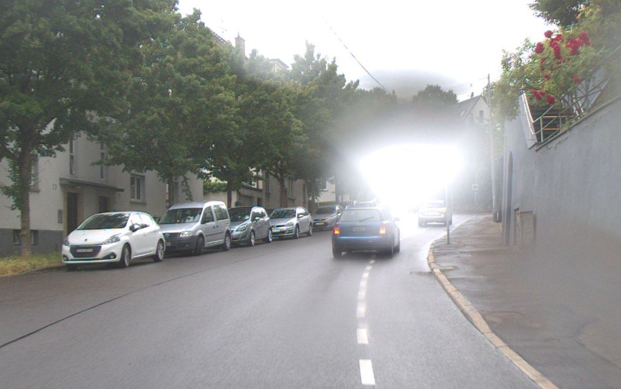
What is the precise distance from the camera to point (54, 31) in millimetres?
19599

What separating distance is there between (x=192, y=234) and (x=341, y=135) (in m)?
26.9

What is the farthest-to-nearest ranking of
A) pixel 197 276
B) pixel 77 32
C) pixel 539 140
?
pixel 539 140, pixel 77 32, pixel 197 276

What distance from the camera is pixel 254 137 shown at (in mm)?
38690

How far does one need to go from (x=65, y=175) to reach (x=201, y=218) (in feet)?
21.9

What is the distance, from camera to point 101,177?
32.9m

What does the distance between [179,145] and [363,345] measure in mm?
22368

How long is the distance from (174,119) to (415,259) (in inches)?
563

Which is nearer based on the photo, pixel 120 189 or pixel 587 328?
pixel 587 328

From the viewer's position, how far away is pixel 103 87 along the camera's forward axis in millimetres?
24453

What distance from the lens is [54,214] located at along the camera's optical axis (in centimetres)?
2934

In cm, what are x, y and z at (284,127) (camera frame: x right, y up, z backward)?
(-128, 319, -3896)

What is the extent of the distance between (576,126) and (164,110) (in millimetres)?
17455

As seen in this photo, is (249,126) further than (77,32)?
Yes

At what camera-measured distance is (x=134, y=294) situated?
12.4 m

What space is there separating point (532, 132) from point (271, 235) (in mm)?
16021

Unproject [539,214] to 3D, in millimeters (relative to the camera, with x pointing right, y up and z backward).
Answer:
(5488, -452, -18624)

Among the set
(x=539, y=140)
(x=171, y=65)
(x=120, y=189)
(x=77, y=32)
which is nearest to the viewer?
(x=77, y=32)

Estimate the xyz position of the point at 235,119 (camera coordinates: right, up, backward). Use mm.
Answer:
(-3404, 3261, -35656)

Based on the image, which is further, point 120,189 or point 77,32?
point 120,189

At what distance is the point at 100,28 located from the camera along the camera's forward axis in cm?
2012

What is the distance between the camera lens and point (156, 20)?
70.2ft

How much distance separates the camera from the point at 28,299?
1205 cm
